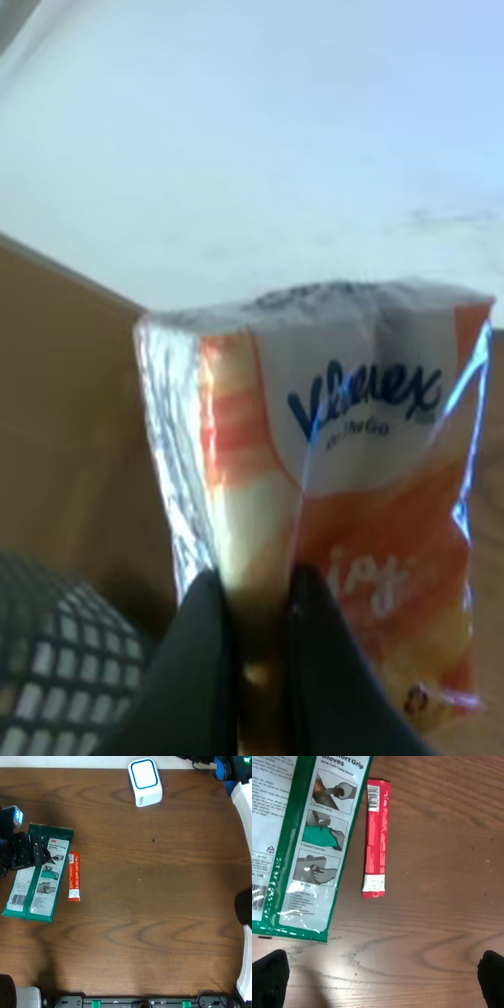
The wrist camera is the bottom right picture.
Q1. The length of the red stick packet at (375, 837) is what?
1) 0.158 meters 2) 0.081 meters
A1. 1)

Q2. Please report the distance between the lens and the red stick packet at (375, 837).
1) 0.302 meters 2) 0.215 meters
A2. 1)

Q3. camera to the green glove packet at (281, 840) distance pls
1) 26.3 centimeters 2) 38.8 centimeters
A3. 1)

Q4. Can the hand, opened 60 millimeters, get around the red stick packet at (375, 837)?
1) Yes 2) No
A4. 1)

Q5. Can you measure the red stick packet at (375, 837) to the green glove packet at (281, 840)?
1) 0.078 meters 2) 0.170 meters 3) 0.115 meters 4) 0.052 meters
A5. 3)

